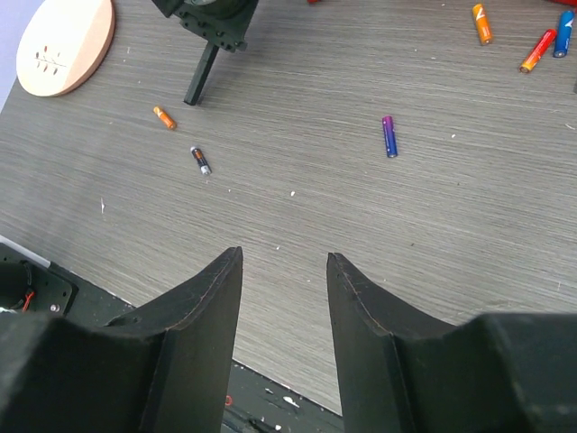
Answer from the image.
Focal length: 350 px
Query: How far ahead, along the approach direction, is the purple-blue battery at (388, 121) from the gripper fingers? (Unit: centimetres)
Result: 22.4 centimetres
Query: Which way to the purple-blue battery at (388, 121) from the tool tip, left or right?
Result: Right
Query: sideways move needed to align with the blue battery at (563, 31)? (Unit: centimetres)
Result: Right 25.2 centimetres
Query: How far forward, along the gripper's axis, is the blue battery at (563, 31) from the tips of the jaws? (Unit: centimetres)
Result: 25.4 centimetres
